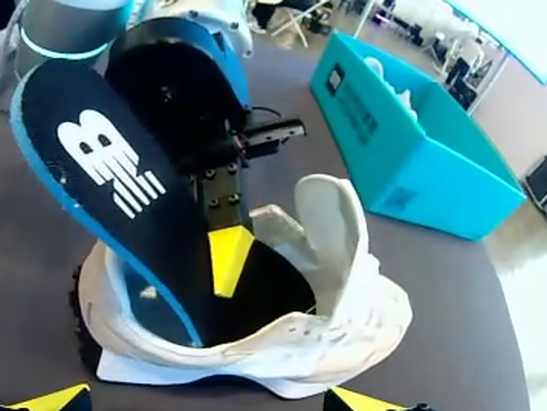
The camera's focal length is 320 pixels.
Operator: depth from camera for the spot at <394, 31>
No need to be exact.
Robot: about 533 centimetres
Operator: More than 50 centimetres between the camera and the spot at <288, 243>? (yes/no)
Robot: no
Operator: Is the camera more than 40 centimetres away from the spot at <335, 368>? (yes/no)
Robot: no
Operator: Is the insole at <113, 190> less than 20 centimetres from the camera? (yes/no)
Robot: yes
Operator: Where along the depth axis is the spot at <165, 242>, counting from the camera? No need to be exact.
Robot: about 12 centimetres
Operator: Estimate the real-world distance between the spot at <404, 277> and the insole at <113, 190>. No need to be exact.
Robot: about 38 centimetres
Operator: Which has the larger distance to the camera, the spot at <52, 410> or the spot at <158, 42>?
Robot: the spot at <158, 42>
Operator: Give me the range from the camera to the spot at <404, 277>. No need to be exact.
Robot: about 39 centimetres
